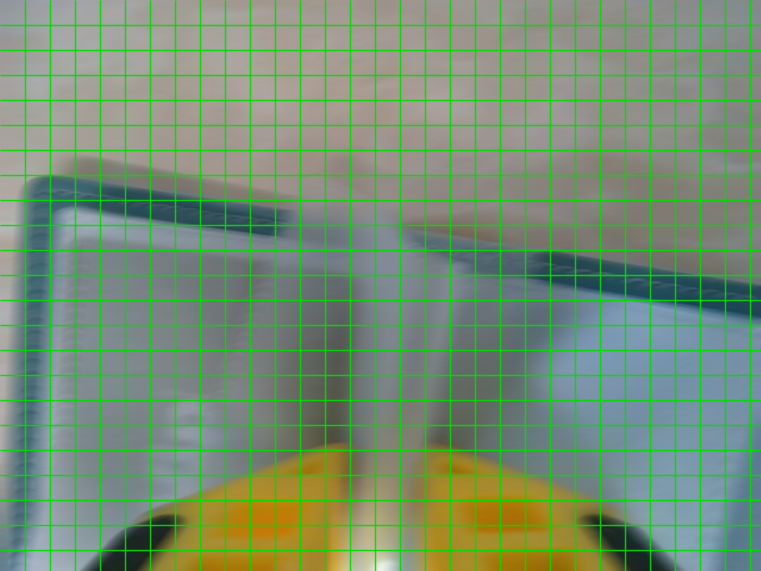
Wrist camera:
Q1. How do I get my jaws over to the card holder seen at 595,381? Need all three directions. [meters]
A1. 0.038 right, 0.021 up and 0.000 forward

